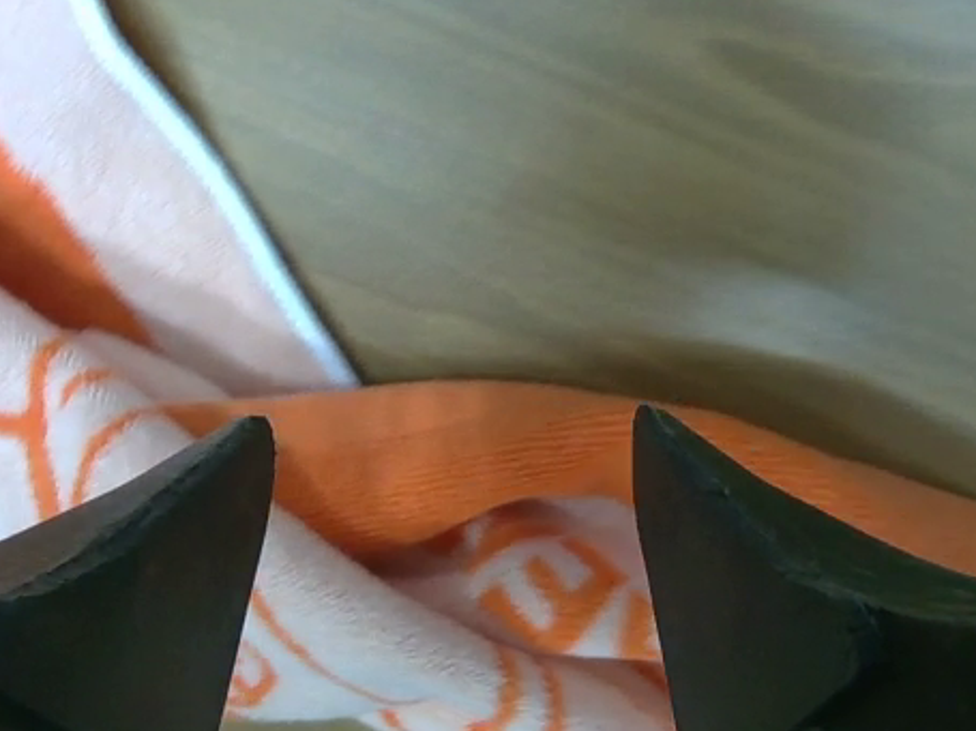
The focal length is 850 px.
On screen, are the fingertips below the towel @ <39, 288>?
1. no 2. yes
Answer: 2
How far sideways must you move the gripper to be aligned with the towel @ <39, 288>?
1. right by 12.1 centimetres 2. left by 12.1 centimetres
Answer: 2
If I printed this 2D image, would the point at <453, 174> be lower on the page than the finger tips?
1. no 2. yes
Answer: 1
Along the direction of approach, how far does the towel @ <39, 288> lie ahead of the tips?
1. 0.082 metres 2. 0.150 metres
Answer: 1
